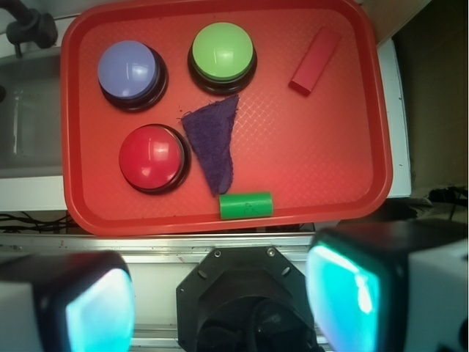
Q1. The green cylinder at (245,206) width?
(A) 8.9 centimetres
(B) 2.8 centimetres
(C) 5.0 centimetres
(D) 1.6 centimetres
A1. (B) 2.8 centimetres

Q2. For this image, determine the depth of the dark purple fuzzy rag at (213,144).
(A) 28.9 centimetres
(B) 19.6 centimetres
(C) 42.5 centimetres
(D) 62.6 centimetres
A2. (A) 28.9 centimetres

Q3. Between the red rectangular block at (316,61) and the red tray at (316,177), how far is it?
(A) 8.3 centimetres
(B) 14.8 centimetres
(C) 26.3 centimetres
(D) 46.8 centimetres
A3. (B) 14.8 centimetres

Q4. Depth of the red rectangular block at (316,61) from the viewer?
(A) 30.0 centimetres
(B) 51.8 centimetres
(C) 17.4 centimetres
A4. (A) 30.0 centimetres

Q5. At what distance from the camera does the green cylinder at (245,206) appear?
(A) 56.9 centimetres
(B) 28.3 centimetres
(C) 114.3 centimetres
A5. (B) 28.3 centimetres

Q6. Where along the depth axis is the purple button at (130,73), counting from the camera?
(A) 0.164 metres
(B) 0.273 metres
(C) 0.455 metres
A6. (B) 0.273 metres

